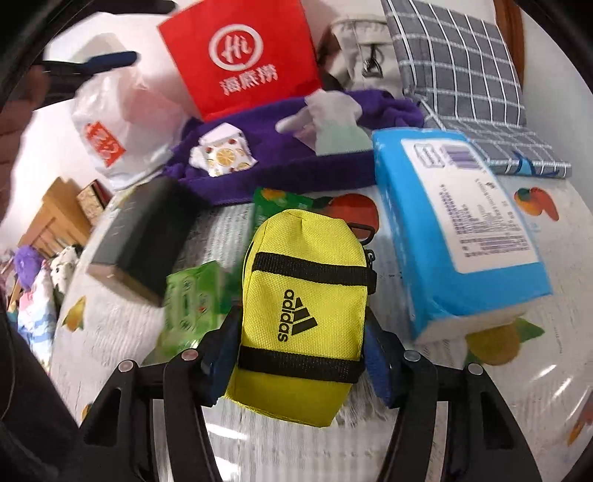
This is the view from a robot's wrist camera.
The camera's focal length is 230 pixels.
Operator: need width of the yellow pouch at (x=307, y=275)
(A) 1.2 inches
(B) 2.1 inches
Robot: B
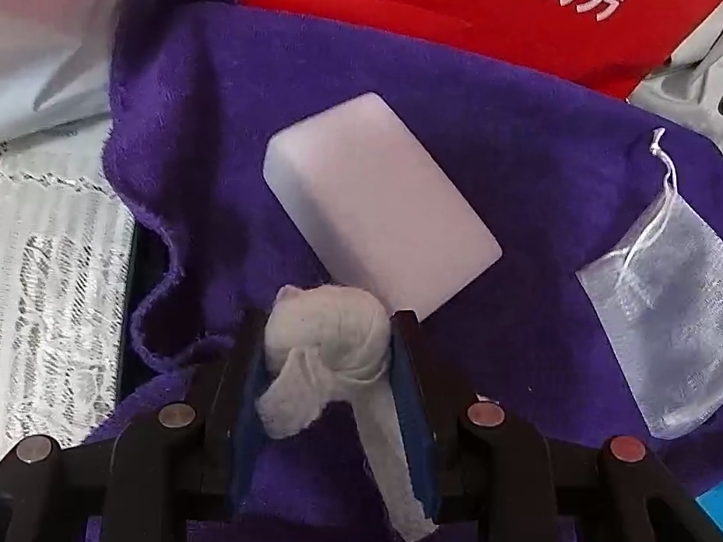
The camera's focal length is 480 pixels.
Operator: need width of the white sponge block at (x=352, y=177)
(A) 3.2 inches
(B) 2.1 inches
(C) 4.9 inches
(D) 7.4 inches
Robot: B
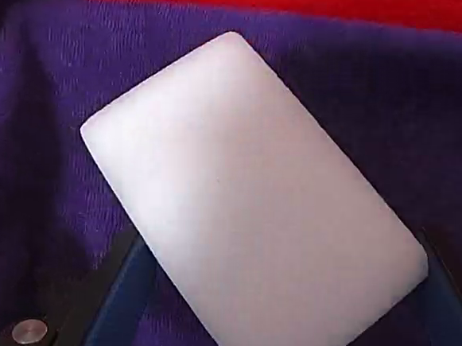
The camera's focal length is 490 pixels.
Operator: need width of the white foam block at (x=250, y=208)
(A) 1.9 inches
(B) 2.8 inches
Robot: A
